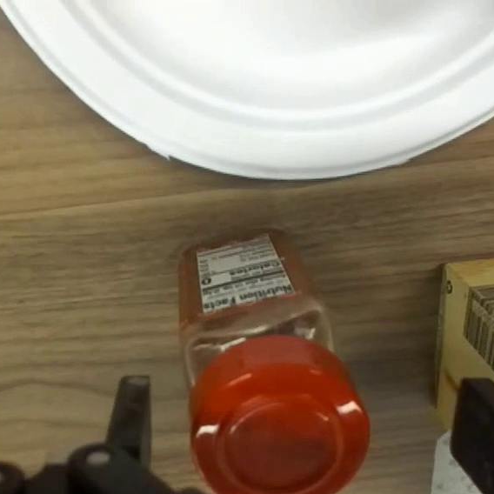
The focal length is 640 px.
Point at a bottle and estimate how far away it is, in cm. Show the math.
Location: (279, 426)
Edge pixels: (191, 389), (336, 356)
Span in the image = √((336 − 191)² + (389 − 356)²) = 149 px
True span ≈ 3.6 cm
Distance from the camera = focal length × true span ÷ span in the image = 640 × 3.6 ÷ 149 = 15.5 cm
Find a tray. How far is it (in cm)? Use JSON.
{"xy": [287, 148], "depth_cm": 21.0}
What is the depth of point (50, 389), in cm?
26.7
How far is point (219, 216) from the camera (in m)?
0.238
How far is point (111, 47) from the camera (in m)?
0.201
